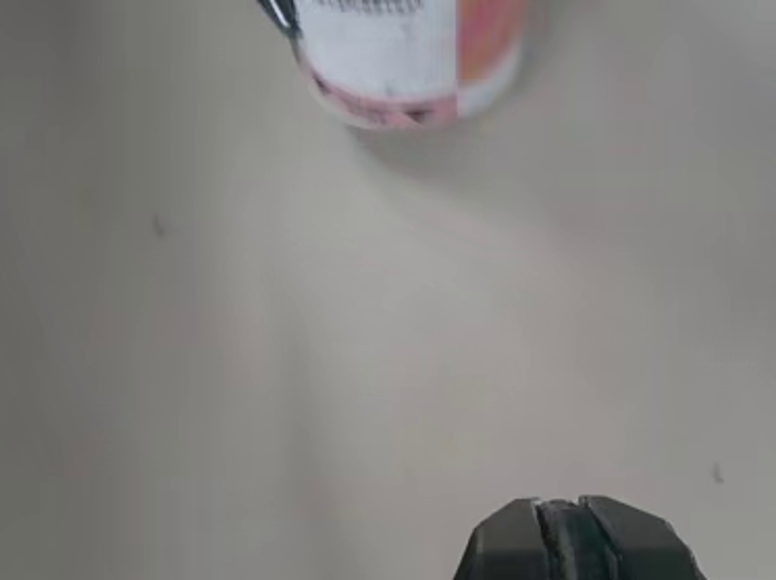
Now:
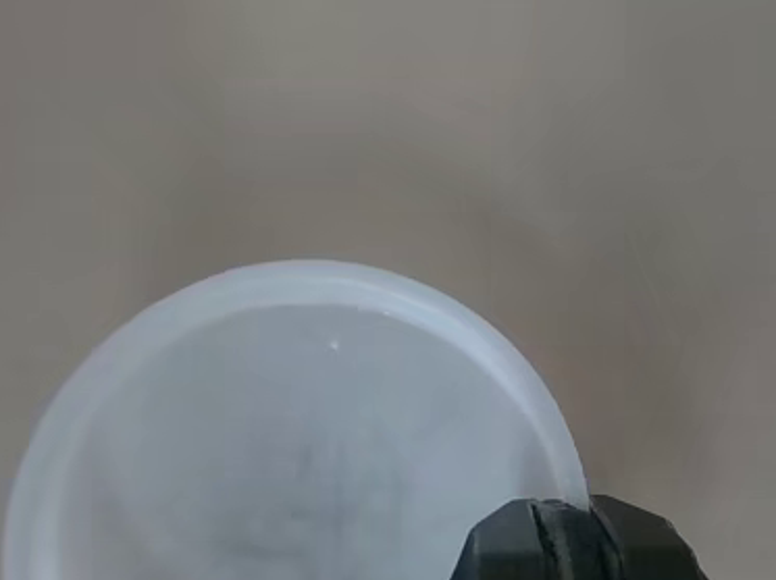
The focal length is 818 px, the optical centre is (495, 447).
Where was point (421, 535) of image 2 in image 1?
out of view
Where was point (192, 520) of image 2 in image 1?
out of view
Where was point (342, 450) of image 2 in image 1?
out of view
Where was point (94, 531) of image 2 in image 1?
out of view
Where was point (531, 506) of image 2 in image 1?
on the gripper
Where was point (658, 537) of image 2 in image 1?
on the gripper
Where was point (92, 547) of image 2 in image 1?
out of view
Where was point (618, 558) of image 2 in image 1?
on the gripper
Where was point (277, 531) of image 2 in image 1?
out of view
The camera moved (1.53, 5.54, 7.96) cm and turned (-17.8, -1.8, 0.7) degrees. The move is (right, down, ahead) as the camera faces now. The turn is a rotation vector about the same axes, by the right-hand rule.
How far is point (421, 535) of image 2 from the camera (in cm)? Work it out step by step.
In image 1: out of view, so can't triangulate
Depth by eye ≈ 10.3 cm
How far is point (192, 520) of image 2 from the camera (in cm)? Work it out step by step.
In image 1: out of view, so can't triangulate
Depth by eye ≈ 10.1 cm
